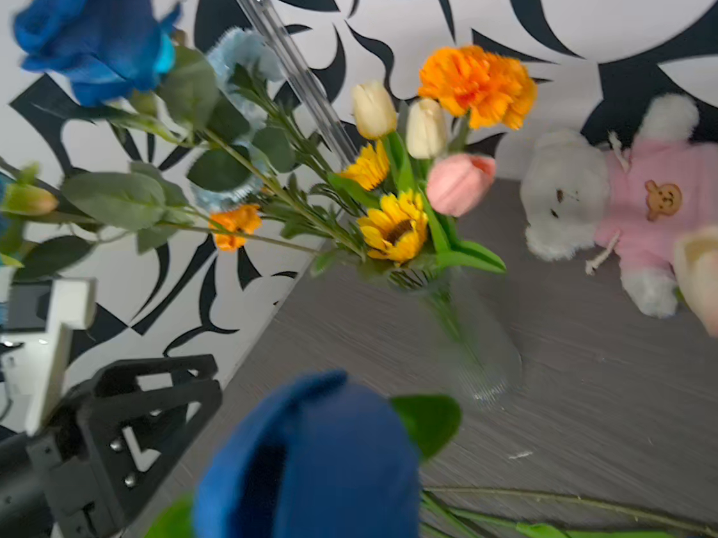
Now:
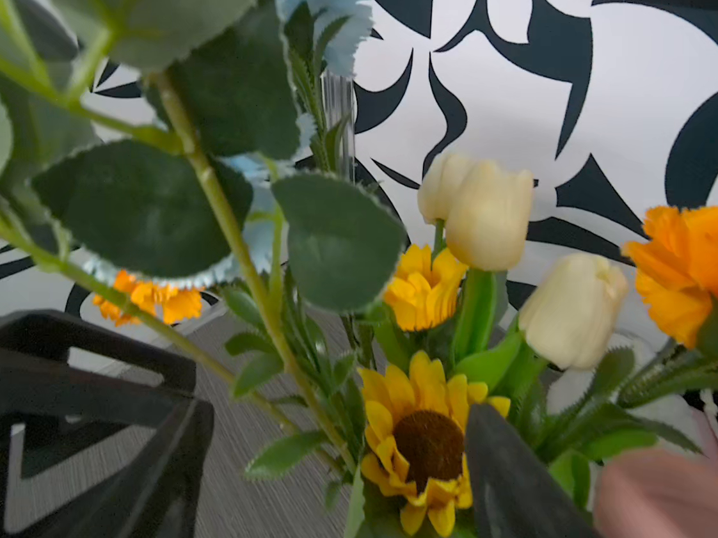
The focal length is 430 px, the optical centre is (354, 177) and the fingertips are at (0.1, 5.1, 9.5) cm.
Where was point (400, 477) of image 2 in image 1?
[390, 250]
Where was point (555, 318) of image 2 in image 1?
[415, 139]
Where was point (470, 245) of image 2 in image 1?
[367, 129]
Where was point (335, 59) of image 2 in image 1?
[271, 74]
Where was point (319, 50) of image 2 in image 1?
[256, 77]
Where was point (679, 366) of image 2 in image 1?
[462, 126]
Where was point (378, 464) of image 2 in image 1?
[378, 251]
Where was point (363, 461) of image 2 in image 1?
[368, 252]
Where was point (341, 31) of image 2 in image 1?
[260, 64]
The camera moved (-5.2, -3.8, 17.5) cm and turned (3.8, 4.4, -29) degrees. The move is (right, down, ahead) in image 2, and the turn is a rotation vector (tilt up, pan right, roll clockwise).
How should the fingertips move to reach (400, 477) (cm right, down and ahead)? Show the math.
Match in image 1: (390, 250)
Lens distortion: small
With the camera's turn undone = (390, 250) rotated by (-3.8, -4.4, 29) degrees = (311, 279)
Shift in y = 279 - 477 = -198 px
Pixels from centre = 279 - 177 = 102 px
Depth = (focal length * move down - pixels from centre * move ahead) / shift = (430 * (-3.8) - 102 * 17.5) / (-198) = (-1634 - 1785) / (-198) = -3419 / (-198) = 17.3 cm
Right of the camera: about 1.9 cm
Down from the camera: about 11.3 cm
Offset = (right, down, depth) - fingertips = (1.9, 11.3, 17.3) - (0.1, 5.1, 9.5) = (1.8, 6.2, 7.8) cm
If I closed now, would that point be between the fingertips? no
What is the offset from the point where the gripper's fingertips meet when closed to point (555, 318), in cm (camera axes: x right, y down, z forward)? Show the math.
Match in image 1: (415, 139)
Lens distortion: small
With the camera's turn undone = (415, 139) rotated by (-3.8, -4.4, 29) degrees = (387, 192)
Shift in x = 387 - 555 = -168 px
Pixels from centre = 387 - 354 = 33 px
Depth = (focal length * move right - pixels from centre * move ahead) / shift = (430 * (-5.2) - 33 * 17.5) / (-168) = (-2236 - 577.5) / (-168) = -2813.5 / (-168) = 16.7 cm
Right of the camera: about 7.9 cm
Down from the camera: about 5.2 cm
Offset = (right, down, depth) - fingertips = (7.9, 5.2, 16.7) - (0.1, 5.1, 9.5) = (7.8, 0.1, 7.2) cm
If I closed now, would that point be between the fingertips? no
